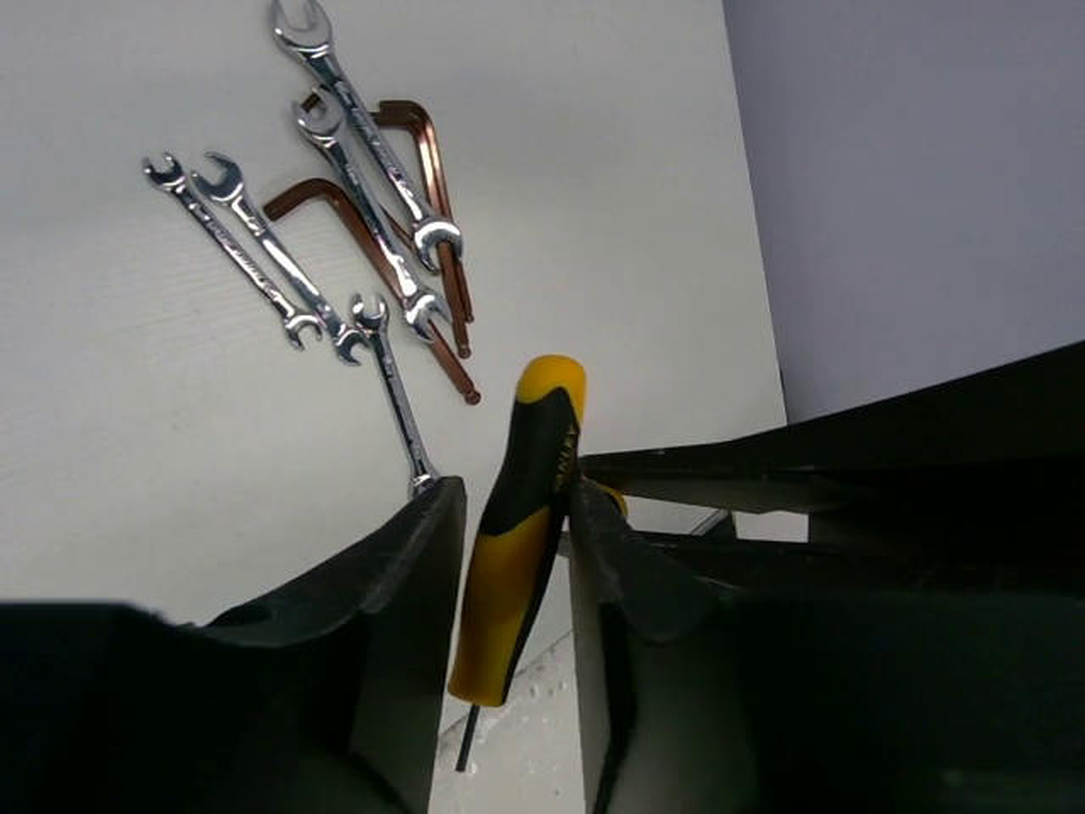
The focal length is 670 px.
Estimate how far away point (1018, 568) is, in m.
0.119
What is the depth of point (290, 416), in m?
0.374
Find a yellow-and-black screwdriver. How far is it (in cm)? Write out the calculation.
Location: (526, 509)
Edges: (473, 553), (548, 574)
Span in the image = sqrt((548 - 473)^2 + (574 - 553)^2) = 78 px
Actual span ≈ 1.7 cm
Depth = focal length * actual span / span in the image = 670 * 1.7 / 78 = 14.6 cm
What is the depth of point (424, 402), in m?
0.433
